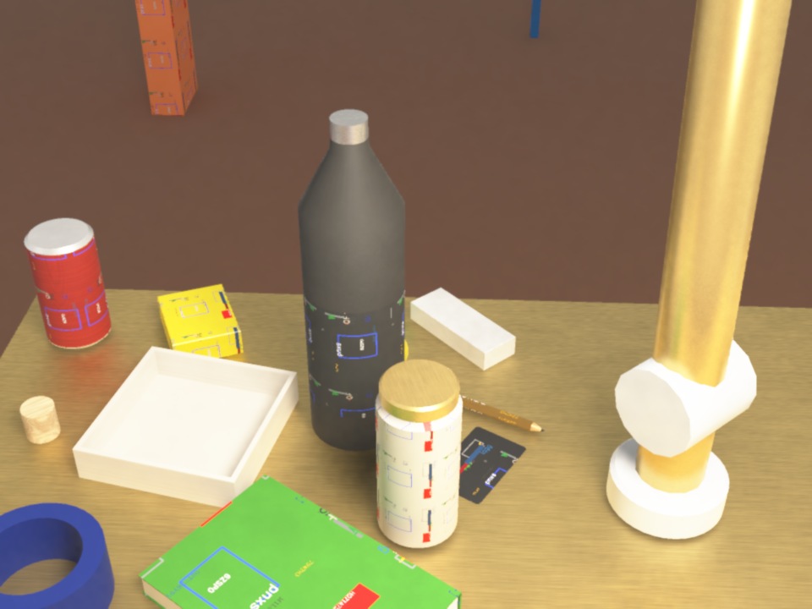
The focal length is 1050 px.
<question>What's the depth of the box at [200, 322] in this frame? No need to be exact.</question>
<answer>~1.08 m</answer>
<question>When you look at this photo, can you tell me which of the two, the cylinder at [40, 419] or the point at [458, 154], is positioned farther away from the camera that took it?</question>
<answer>the point at [458, 154]</answer>
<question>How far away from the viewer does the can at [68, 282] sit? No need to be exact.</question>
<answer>~1.04 m</answer>
